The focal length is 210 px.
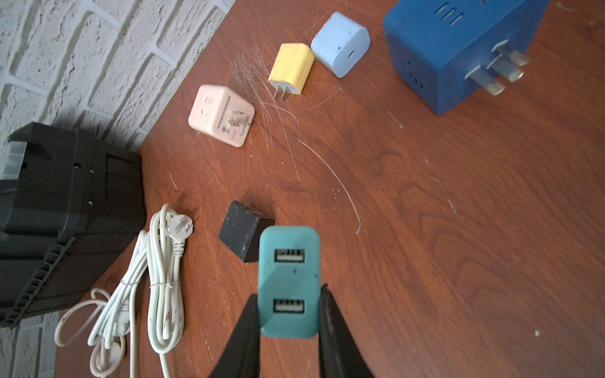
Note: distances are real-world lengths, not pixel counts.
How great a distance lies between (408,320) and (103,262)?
0.545 m

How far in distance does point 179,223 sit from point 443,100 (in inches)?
12.99

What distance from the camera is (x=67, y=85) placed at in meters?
0.386

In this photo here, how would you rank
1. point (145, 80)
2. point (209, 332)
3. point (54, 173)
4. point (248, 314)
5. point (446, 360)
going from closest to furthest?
point (248, 314) → point (446, 360) → point (209, 332) → point (54, 173) → point (145, 80)

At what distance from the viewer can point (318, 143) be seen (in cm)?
22.6

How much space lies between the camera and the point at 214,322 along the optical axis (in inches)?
10.17

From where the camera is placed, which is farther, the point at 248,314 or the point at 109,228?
the point at 109,228

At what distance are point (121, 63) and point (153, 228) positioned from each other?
315 millimetres

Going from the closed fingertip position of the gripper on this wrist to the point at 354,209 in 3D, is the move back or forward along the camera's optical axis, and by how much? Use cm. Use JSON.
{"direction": "forward", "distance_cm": 9.7}

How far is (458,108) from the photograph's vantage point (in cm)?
16.4

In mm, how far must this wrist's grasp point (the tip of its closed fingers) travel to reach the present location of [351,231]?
109

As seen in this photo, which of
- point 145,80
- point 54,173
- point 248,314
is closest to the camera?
point 248,314

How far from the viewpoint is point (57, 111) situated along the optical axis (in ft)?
1.329

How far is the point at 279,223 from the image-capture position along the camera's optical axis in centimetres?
23.4

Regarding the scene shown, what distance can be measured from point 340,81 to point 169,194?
332mm

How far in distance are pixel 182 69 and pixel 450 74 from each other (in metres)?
0.481

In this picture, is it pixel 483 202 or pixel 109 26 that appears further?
pixel 109 26

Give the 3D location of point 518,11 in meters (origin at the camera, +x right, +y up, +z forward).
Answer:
(0.120, 0.086, 0.112)

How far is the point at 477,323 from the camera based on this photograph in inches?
5.44

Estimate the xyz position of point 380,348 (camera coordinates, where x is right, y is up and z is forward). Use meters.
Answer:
(0.067, -0.116, 0.162)

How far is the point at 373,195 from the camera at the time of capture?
18.6 cm

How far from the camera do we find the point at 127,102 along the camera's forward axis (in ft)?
1.458

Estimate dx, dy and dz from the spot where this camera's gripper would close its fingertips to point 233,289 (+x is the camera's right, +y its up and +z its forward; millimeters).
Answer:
(-71, -64, 156)

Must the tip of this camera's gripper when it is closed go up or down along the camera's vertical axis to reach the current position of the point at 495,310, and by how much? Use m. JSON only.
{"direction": "down", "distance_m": 0.024}

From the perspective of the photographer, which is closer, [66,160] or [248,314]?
[248,314]

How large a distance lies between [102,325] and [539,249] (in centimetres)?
52.1

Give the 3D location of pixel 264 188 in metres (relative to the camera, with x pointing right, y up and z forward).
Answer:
(-0.034, -0.003, 0.254)
